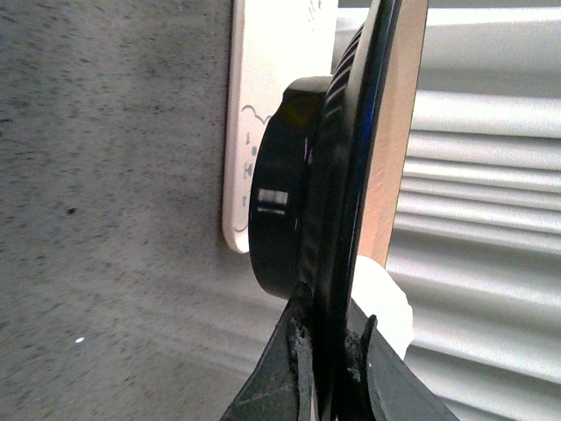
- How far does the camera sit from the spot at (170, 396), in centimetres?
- ~25.4 centimetres
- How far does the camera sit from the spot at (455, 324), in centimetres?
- ~55.1 centimetres
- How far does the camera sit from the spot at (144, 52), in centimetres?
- ~18.0 centimetres
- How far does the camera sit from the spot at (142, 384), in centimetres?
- ~21.9 centimetres
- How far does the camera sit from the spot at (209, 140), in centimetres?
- ~25.4 centimetres
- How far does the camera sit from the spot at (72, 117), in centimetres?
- ~14.6 centimetres
